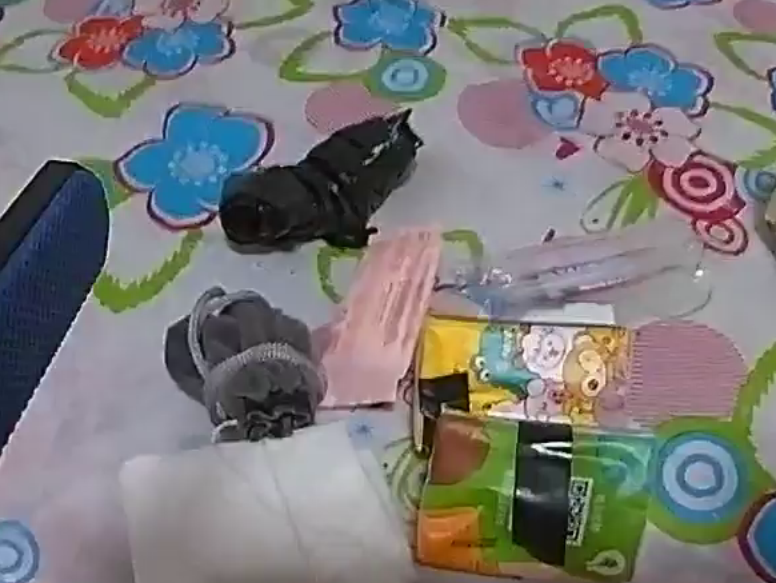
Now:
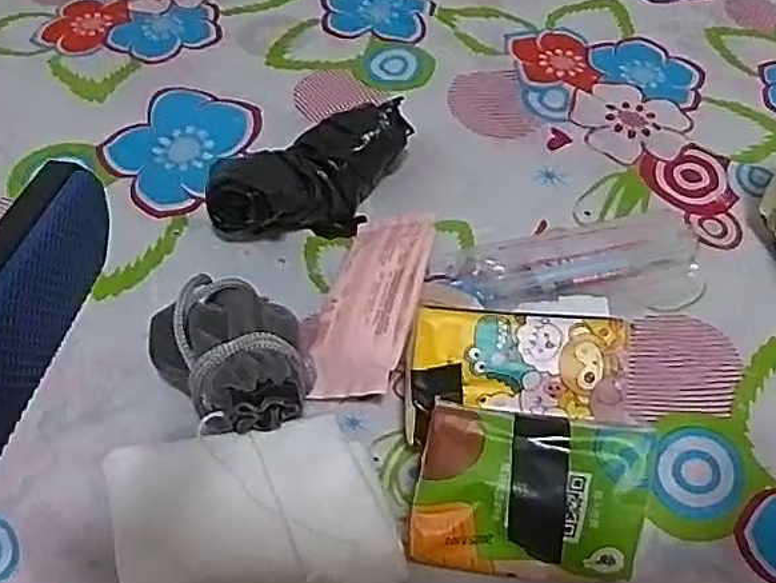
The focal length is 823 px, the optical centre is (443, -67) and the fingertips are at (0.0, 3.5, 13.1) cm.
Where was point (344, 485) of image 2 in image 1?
[353, 491]
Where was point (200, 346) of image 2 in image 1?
[214, 356]
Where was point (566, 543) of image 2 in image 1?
[568, 546]
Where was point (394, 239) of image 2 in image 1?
[403, 249]
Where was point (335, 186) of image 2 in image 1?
[345, 198]
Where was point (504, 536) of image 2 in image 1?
[509, 540]
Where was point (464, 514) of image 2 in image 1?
[469, 517]
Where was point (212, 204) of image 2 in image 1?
[226, 218]
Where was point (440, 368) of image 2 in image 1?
[447, 377]
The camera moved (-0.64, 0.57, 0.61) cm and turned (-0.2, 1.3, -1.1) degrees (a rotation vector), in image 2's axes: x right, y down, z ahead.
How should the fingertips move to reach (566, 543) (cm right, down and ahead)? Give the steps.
In image 1: (568, 546)
Lens distortion: noticeable, but triangulation still works here
With the camera's turn undone = (568, 546) rotated by (0.2, -1.3, 1.1) degrees = (537, 542)
Shift in x = 537 - 566 = -29 px
Pixels from centre = 537 - 443 = 94 px
Depth = (focal length · move right - pixels from centre · move ahead) / shift = (823 · (-0.64) - 94 · 0.61) / (-29) = (-526.72 - 57.34) / (-29) = -584.06 / (-29) = 20.1 cm
Right of the camera ≈ 3.8 cm
Down from the camera ≈ 18.8 cm
From the fingertips = (right, down, depth) - fingertips = (3.8, 18.8, 20.1) - (0.0, 3.5, 13.1) = (3.8, 15.3, 7.0) cm
If I closed now, would that point be between the fingertips? no
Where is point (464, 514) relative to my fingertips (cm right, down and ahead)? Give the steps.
In image 1: (469, 517)
Lens distortion: noticeable, but triangulation still works here
With the camera's turn undone = (469, 517) rotated by (0.2, -1.3, 1.1) degrees = (439, 513)
Shift in x = 439 - 464 = -25 px
Pixels from centre = 439 - 443 = -4 px
Depth = (focal length · move right - pixels from centre · move ahead) / shift = (823 · (-0.64) - (-4) · 0.61) / (-25) = (-526.72 - (-2.44)) / (-25) = -524.28 / (-25) = 21.0 cm
Right of the camera ≈ 0.7 cm
Down from the camera ≈ 18.1 cm
From the fingertips = (right, down, depth) - fingertips = (0.7, 18.1, 21.0) - (0.0, 3.5, 13.1) = (0.7, 14.6, 7.9) cm
If I closed now, would that point be between the fingertips? no
